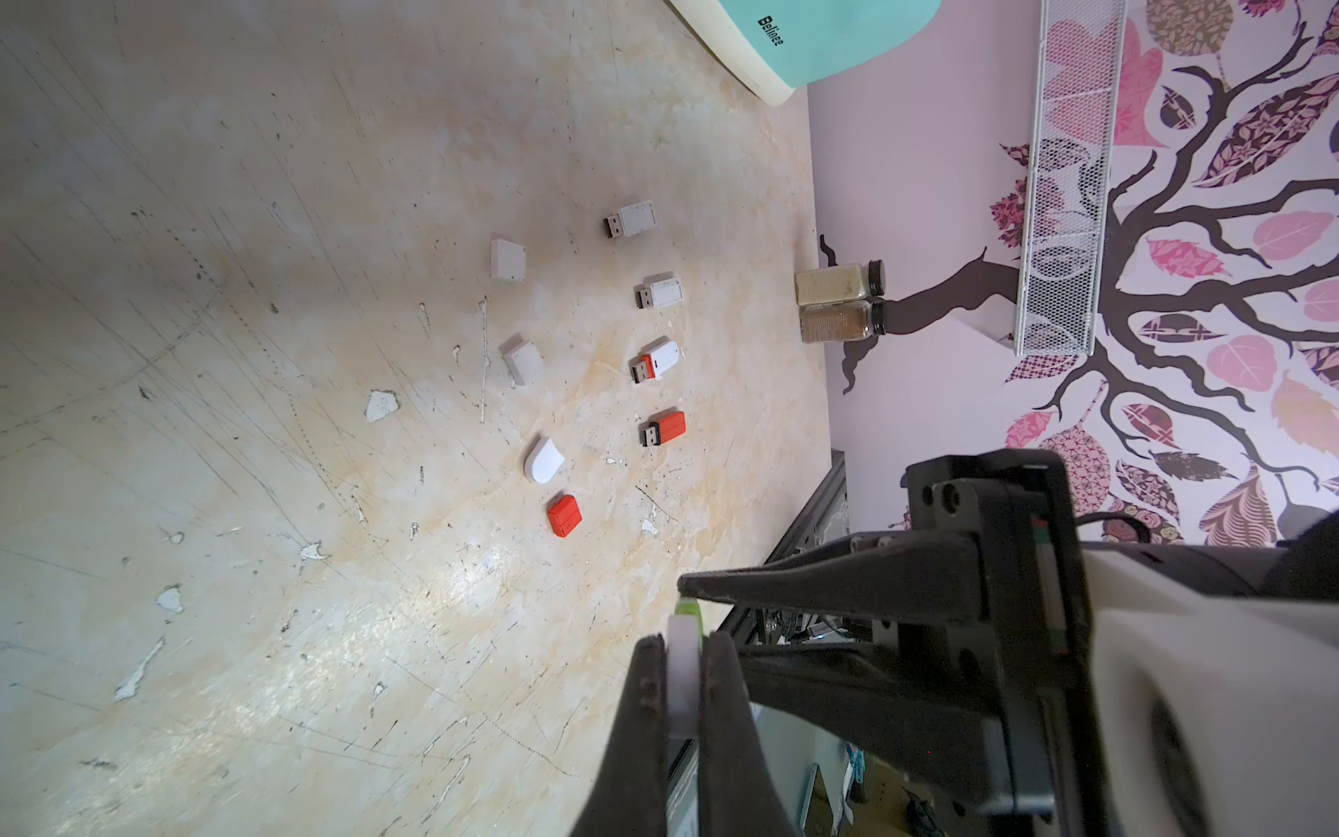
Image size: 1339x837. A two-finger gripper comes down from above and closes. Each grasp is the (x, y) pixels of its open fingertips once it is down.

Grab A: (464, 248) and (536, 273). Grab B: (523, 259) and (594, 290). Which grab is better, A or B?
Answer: A

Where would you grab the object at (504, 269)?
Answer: [[471, 255], [531, 271]]

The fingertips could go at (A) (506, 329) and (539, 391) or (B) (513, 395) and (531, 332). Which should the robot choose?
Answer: A

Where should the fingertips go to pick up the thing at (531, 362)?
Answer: [[504, 322], [539, 402]]

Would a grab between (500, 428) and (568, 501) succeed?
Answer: No

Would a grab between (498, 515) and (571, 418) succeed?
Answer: Yes

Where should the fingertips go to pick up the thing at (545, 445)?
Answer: [[518, 439], [557, 487]]

